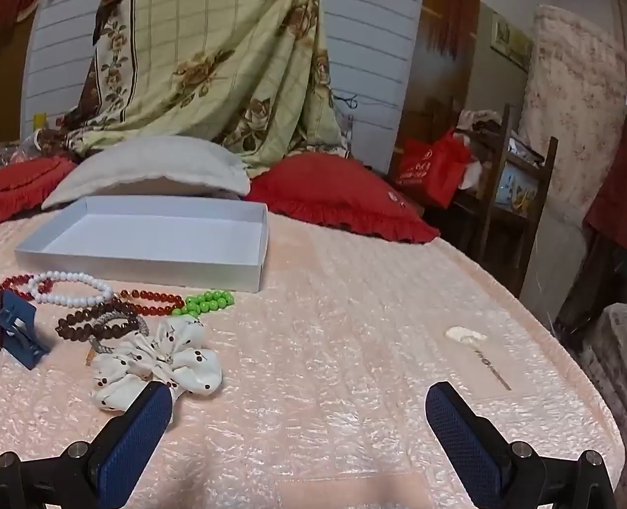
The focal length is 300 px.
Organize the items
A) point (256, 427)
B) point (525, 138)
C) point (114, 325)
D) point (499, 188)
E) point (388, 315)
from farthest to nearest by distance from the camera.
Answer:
point (525, 138)
point (499, 188)
point (388, 315)
point (114, 325)
point (256, 427)

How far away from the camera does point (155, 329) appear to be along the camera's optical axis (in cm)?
22.9

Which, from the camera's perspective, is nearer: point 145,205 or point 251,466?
point 251,466

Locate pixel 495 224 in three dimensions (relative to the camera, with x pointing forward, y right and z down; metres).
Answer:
(1.083, 0.751, -0.150)

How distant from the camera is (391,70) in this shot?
115.9 centimetres

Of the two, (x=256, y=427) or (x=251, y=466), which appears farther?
(x=256, y=427)

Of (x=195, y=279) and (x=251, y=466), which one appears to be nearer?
(x=251, y=466)

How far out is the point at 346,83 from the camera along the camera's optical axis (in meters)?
1.16

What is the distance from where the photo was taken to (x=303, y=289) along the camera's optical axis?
0.33m

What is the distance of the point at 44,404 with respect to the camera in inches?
5.06

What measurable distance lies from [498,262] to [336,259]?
109.8cm

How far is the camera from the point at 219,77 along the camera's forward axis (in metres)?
0.85

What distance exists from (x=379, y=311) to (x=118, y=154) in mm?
516

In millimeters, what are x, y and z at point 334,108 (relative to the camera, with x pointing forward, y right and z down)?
(1175, 94, -622)

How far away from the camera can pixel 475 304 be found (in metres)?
0.40

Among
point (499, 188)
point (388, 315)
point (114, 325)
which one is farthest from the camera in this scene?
point (499, 188)

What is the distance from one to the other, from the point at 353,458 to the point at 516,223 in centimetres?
127.4

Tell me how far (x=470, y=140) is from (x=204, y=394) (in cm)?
127.6

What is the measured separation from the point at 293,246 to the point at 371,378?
0.24 m

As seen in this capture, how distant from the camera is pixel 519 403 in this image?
9.15 inches

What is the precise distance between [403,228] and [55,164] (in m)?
0.77

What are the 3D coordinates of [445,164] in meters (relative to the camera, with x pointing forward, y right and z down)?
(1.076, 0.517, -0.367)

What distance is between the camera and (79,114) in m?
0.81
